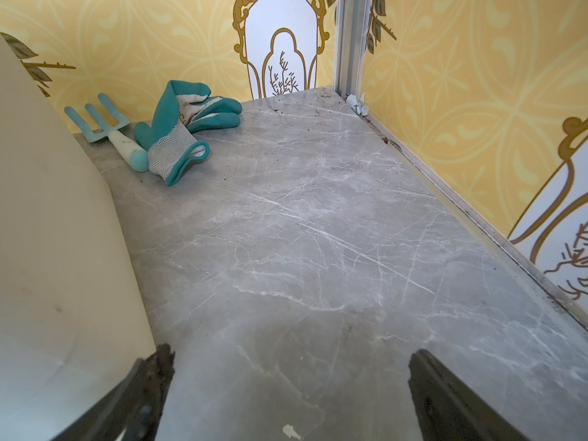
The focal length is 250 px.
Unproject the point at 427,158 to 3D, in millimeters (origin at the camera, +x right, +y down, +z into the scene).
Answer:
(184, -80, 351)

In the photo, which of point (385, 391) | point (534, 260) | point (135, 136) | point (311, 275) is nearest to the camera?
point (385, 391)

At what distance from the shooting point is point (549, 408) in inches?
5.79

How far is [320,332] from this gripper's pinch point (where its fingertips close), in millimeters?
85

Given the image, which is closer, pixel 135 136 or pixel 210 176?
pixel 210 176

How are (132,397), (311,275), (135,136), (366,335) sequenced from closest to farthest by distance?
(132,397) → (366,335) → (311,275) → (135,136)

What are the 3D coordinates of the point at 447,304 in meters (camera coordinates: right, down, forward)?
(0.113, 0.058, 0.188)

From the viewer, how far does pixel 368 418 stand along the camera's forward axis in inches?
5.61

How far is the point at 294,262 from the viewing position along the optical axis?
212 mm

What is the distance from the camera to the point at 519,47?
0.750 ft

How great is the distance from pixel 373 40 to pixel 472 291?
38.6 cm

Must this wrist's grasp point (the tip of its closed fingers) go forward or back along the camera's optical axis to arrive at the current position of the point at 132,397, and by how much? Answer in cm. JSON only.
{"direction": "back", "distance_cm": 2.5}

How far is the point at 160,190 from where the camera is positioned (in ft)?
0.91

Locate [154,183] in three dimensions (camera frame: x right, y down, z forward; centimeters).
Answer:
(-16.3, -4.0, 28.4)

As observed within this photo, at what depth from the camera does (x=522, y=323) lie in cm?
17.9

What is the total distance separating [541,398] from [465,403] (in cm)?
13.4

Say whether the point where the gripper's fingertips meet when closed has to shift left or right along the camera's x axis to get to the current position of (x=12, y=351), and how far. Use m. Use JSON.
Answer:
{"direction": "left", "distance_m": 0.087}

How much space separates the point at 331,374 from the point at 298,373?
0.02 meters

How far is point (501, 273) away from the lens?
20.6cm

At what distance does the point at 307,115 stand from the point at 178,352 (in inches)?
13.40

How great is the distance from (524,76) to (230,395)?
338 mm

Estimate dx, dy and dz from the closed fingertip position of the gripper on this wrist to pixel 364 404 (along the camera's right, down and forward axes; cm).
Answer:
(4.4, 5.0, 5.2)

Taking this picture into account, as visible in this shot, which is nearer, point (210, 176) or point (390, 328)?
point (390, 328)

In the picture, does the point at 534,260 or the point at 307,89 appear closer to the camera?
the point at 534,260

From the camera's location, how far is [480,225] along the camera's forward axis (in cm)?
29.3

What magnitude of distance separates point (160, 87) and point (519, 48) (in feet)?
1.51

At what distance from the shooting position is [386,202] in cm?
25.9
